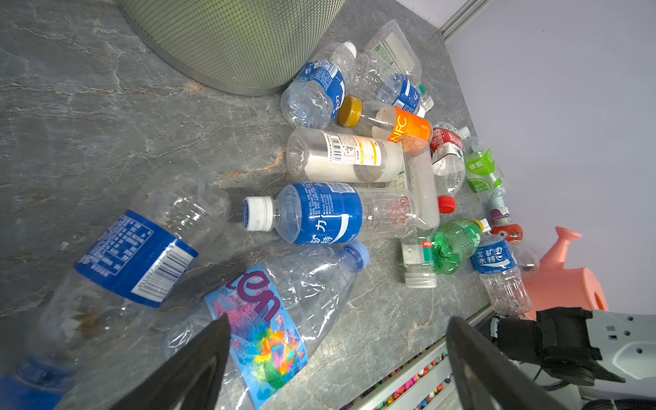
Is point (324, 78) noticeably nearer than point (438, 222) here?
Yes

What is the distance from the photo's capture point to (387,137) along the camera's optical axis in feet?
1.166

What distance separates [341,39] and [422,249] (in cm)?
37.3

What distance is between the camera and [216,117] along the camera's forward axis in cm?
25.8

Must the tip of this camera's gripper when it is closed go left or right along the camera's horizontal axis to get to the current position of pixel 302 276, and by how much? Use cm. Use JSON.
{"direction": "left", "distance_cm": 2.6}

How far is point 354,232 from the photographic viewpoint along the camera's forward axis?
0.822 feet

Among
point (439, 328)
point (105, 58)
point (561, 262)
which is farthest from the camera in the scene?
point (561, 262)

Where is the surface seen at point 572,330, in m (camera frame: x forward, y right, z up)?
(0.321, 0.334, -0.169)

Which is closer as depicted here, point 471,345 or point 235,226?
point 471,345

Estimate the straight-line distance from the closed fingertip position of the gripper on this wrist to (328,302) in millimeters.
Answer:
120

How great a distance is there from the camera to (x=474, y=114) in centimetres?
73.1

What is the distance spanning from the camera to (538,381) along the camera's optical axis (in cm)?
44.7

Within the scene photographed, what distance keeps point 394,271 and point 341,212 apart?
160mm

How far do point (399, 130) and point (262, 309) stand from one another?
296 mm

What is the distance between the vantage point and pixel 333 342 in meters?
0.261

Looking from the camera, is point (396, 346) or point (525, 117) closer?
point (396, 346)

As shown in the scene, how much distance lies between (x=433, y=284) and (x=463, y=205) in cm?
26.1

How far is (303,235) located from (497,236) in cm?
39.4

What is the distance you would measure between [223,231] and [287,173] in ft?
0.324

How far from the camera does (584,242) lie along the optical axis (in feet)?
1.826

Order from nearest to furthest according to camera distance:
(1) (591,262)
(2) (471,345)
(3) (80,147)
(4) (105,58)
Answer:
(2) (471,345), (3) (80,147), (4) (105,58), (1) (591,262)

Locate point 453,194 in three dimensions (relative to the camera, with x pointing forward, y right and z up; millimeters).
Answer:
(407, 213, 12)

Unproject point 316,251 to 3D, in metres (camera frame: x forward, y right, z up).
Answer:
(0.234, -0.016, -0.048)

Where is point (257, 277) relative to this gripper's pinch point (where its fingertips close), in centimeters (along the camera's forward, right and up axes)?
(10.5, -6.4, -1.0)

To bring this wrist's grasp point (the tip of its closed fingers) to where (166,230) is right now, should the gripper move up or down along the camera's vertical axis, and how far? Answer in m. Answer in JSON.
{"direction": "up", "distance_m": 0.032}

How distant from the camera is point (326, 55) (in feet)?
1.000

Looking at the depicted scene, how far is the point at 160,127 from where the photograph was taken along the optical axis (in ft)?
0.736
